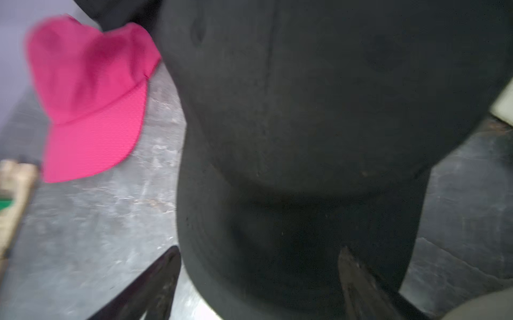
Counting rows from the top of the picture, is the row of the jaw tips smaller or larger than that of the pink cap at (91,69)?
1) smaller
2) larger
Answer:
2)
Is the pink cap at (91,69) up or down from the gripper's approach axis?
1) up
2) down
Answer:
1)
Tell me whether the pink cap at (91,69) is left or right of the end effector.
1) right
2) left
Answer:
2)
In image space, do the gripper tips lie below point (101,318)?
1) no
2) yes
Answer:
1)
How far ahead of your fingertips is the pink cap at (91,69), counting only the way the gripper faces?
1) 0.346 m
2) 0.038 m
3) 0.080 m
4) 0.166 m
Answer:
4)
